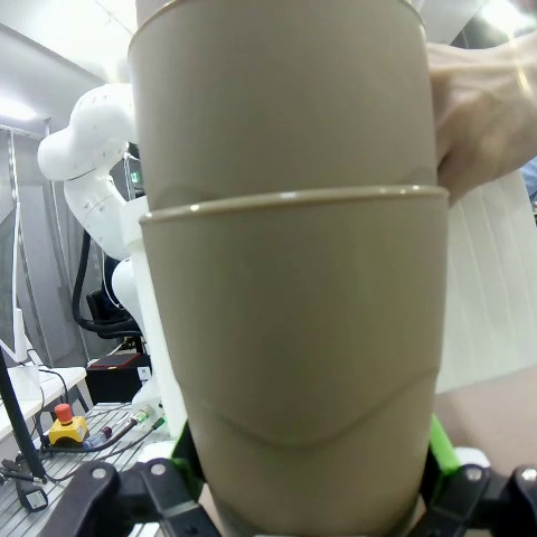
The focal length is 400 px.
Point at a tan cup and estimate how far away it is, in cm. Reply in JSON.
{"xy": [300, 299], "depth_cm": 6.7}
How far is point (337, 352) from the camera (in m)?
0.071
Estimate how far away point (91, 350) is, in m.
4.676
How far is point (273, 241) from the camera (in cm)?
6.5
